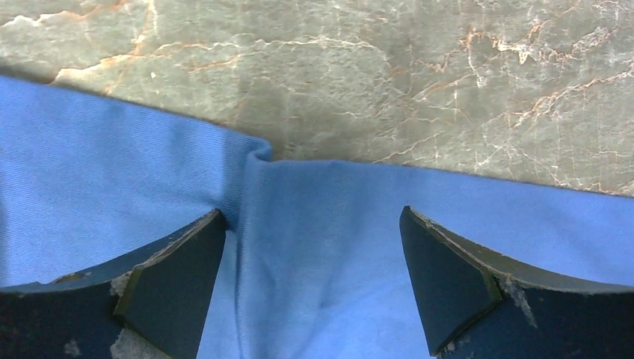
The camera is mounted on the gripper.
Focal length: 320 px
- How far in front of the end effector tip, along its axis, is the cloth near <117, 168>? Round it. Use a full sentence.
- Along the gripper's pointing direction, the cloth near <117, 168> lies ahead of the fingertips by 1 centimeter.
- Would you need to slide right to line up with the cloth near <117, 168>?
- no
